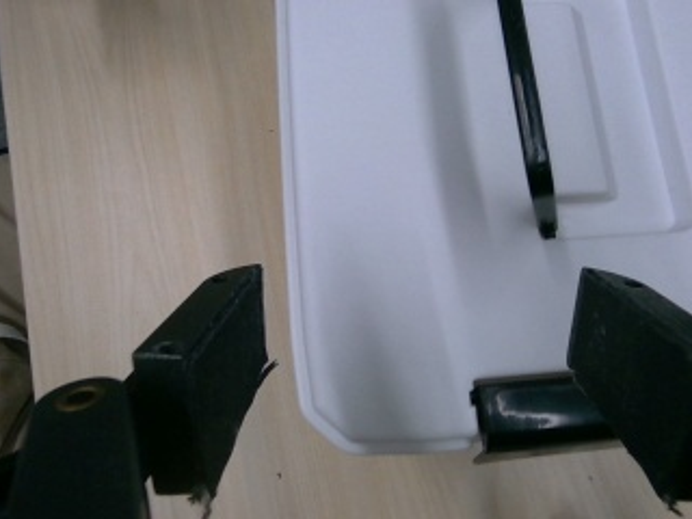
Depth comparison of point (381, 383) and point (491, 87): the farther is point (491, 87).
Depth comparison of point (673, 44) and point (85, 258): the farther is point (85, 258).
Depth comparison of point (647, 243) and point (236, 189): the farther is point (236, 189).
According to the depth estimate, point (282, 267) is 303mm from the camera.
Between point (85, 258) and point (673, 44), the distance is 326mm.
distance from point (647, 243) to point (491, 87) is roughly 77mm
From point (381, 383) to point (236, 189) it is 207mm.
